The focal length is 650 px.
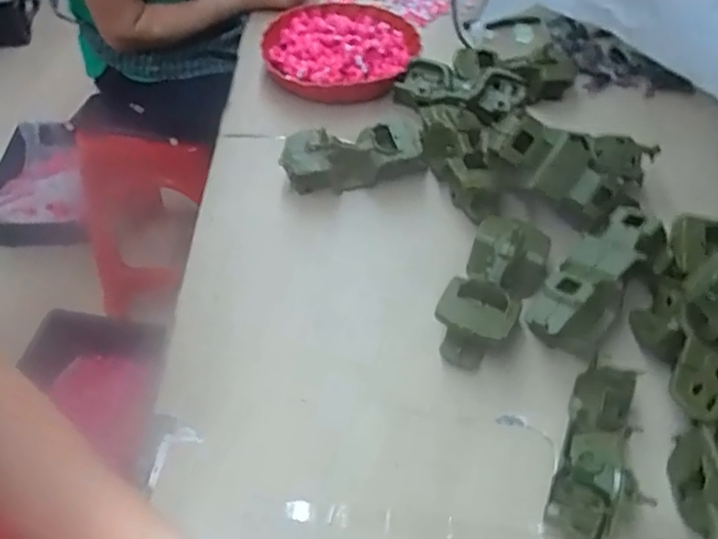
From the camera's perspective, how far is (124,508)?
14.13 inches

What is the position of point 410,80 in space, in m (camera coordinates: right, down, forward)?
(0.075, -0.276, 0.956)

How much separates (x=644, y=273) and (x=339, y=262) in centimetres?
32.7

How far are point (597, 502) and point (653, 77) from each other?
26.59 inches

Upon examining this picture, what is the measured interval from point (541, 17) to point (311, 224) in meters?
0.546

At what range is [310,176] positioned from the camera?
822mm

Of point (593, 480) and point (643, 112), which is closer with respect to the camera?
point (593, 480)

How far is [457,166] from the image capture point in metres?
0.805

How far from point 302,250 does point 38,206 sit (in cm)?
123.3

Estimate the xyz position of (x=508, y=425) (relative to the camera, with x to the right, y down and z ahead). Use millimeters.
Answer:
(145, 151, 636)

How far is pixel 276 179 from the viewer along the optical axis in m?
0.831

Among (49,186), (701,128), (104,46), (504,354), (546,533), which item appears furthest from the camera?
(49,186)

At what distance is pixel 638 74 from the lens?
0.981 meters

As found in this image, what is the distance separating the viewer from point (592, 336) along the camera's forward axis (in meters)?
0.684

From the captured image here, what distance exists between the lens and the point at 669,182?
964 millimetres

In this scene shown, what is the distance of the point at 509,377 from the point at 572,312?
9.0 cm

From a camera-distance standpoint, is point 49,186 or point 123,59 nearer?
point 123,59

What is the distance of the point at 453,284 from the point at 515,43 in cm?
64.3

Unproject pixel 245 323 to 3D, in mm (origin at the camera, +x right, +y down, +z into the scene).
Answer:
(-124, 59, 711)

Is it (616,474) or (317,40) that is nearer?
(616,474)

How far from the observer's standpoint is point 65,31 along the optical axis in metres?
2.301

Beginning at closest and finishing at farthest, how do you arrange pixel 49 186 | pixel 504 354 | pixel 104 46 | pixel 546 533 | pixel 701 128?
pixel 546 533
pixel 504 354
pixel 701 128
pixel 104 46
pixel 49 186

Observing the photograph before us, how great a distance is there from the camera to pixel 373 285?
2.339 ft
